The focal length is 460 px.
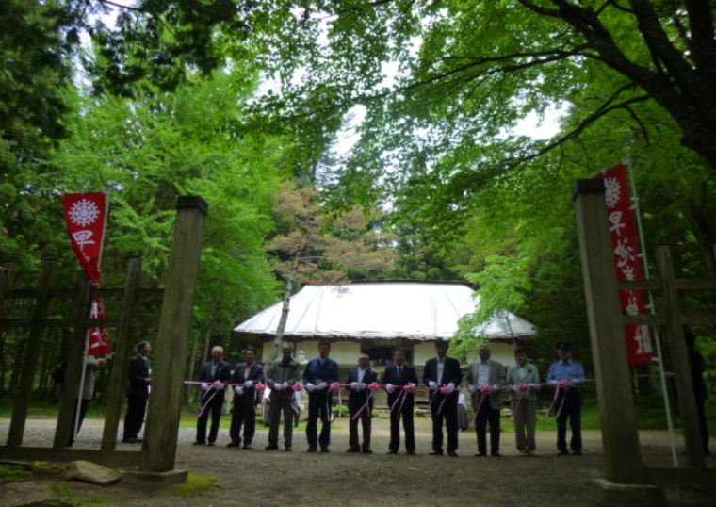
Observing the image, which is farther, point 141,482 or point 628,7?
point 628,7

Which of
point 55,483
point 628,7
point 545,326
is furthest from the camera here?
point 545,326

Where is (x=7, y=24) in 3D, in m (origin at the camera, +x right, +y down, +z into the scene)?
(-3.73, -2.43, 4.94)

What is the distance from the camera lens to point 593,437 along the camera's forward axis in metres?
10.5

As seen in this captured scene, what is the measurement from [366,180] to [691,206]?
7.02 meters

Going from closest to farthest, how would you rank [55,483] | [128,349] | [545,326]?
[55,483]
[128,349]
[545,326]

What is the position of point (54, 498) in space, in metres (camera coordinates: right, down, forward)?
(-2.19, 1.77, 3.35)

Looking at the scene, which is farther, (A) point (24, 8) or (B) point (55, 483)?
(A) point (24, 8)

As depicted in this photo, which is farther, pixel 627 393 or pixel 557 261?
pixel 557 261

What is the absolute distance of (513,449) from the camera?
8.70 metres

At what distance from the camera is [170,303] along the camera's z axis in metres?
4.47

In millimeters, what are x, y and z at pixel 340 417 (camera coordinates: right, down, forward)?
(-613, 5750, 16328)

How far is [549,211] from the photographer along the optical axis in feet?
26.2

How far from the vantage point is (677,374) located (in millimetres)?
4035

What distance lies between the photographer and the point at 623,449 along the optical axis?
3824mm

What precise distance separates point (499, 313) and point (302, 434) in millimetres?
9505

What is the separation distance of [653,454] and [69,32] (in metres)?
9.67

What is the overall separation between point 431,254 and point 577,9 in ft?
94.2

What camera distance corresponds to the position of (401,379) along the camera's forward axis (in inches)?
314

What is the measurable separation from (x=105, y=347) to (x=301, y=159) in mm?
4203

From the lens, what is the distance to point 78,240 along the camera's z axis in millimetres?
5152

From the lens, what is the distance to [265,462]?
6227mm

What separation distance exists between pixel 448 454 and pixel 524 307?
12.5 meters
